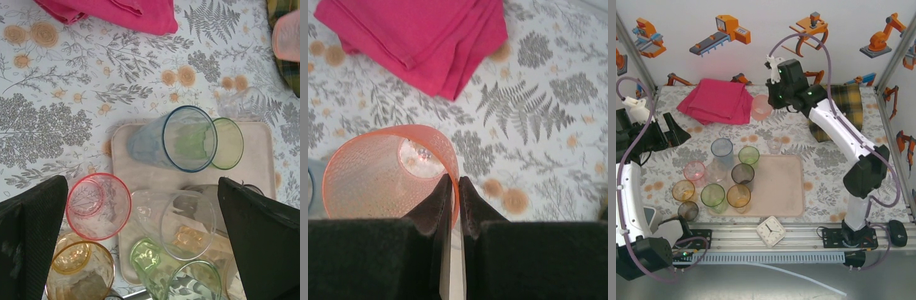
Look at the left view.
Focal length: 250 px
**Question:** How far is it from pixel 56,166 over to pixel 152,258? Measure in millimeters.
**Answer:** That's roughly 194 millimeters.

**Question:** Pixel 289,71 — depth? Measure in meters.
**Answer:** That's 0.578 meters.

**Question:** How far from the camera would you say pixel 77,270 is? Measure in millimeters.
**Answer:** Maybe 361 millimeters.

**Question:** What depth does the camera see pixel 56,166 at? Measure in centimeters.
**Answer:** Roughly 36.3 centimeters from the viewpoint.

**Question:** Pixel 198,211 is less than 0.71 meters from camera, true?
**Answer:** Yes

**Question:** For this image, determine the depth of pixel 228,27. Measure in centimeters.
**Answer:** Somewhere near 53.9 centimeters.

